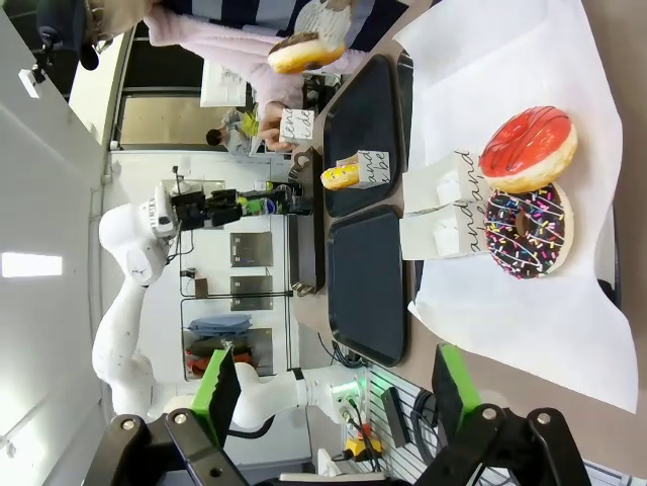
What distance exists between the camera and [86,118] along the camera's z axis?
2892mm

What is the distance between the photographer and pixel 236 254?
350.4 cm

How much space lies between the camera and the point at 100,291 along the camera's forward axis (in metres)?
3.12

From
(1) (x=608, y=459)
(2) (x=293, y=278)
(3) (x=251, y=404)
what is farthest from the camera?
(2) (x=293, y=278)

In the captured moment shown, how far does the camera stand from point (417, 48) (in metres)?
0.45

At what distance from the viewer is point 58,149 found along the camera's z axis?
228.0 cm

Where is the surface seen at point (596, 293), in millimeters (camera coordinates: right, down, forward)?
(223, 35, 239)

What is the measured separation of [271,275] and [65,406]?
7.544 ft

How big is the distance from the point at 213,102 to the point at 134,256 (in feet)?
7.84

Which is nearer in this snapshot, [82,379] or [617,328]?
[617,328]

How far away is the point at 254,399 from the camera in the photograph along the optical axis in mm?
921

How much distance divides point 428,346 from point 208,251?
320.8cm

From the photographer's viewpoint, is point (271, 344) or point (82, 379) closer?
point (82, 379)

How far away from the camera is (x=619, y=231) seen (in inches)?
8.80

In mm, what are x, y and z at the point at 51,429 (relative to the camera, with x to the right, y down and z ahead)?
(-2031, 1333, 1932)

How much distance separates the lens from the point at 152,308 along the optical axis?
3262 millimetres

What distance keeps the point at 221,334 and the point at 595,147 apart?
352.2 cm

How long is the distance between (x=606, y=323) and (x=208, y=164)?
365.0cm

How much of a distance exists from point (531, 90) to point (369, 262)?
412mm

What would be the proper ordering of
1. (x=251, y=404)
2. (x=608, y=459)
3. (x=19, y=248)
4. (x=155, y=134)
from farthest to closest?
(x=155, y=134), (x=19, y=248), (x=251, y=404), (x=608, y=459)

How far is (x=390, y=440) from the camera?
2.834 ft

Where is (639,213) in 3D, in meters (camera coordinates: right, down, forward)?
(0.242, -0.028, 0.204)
